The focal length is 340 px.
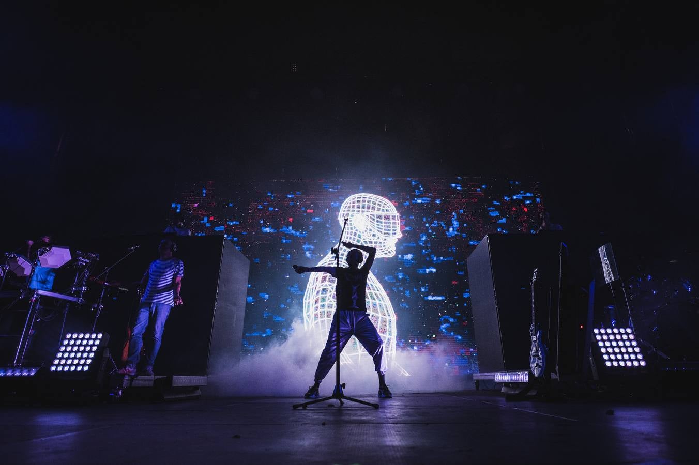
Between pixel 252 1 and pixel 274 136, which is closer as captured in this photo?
pixel 252 1

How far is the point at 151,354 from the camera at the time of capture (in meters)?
4.14

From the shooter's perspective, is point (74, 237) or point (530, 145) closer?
point (74, 237)

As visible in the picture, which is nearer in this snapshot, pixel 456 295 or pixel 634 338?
pixel 634 338

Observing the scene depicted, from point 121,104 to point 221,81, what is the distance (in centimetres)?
190

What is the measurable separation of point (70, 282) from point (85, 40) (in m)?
3.73

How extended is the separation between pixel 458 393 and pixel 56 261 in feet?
19.9

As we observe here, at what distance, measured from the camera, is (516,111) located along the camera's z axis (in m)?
7.36

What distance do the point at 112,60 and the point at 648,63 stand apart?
29.8 ft

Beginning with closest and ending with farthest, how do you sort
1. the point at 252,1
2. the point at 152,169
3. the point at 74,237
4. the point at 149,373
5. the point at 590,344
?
the point at 590,344 < the point at 149,373 < the point at 252,1 < the point at 74,237 < the point at 152,169

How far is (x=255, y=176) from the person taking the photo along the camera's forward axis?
9188mm

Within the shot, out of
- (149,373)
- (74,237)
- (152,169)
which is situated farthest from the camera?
(152,169)

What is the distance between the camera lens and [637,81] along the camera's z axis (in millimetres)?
6129

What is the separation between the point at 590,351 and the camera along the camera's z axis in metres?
3.56

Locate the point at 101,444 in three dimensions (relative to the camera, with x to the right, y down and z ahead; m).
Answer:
(-0.93, 0.79, 1.28)

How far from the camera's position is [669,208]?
22.2 ft

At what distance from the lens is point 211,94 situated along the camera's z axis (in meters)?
7.03

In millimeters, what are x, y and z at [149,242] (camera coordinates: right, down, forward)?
(-3104, 149, 5297)

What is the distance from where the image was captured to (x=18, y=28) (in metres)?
4.96

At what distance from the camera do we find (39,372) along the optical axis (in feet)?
11.8

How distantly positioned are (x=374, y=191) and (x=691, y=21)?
21.1 feet

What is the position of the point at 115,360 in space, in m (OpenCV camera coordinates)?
(-3.11, 1.71, 4.54)

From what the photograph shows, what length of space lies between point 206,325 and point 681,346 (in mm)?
6966
